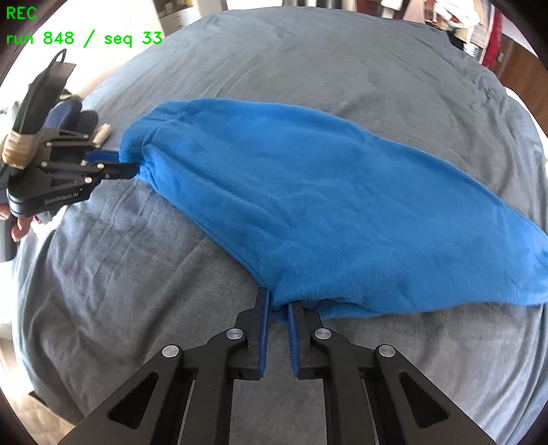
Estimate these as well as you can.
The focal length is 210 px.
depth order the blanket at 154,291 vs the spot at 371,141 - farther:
The spot at 371,141
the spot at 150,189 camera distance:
0.194 m
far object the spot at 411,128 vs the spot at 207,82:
The spot at 207,82
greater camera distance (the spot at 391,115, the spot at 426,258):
The spot at 391,115
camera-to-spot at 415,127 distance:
0.205 m
